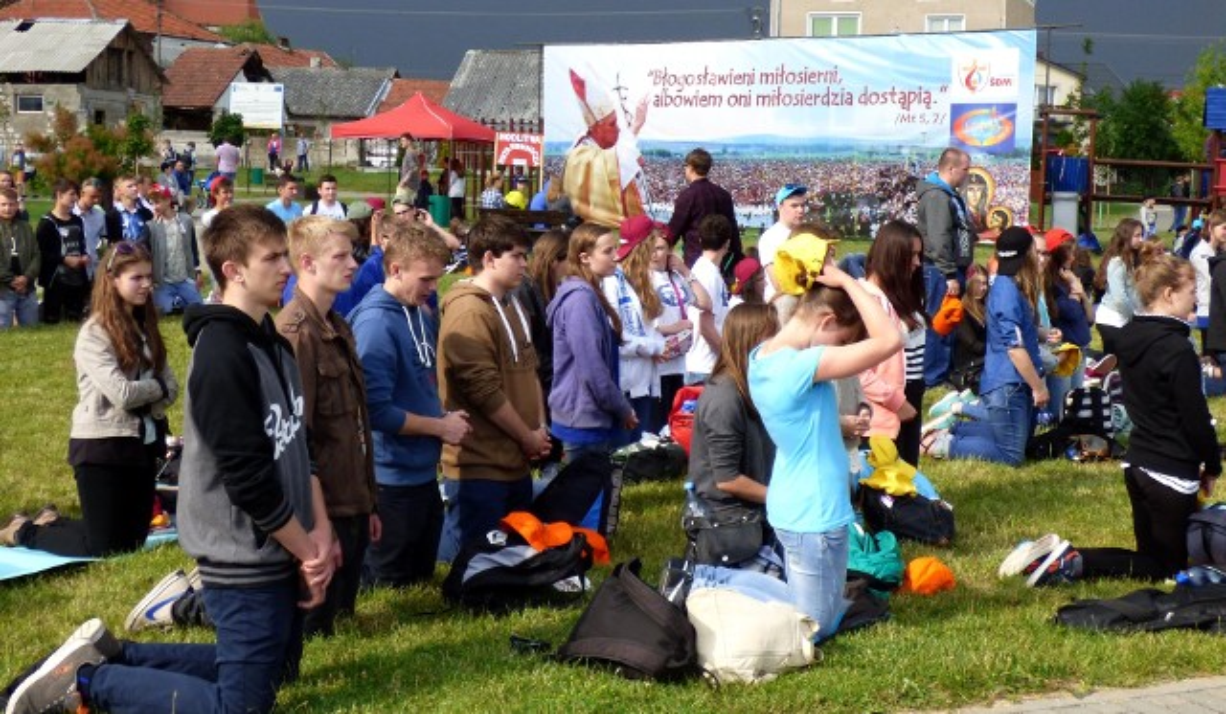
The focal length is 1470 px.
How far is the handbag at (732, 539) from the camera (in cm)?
665.2
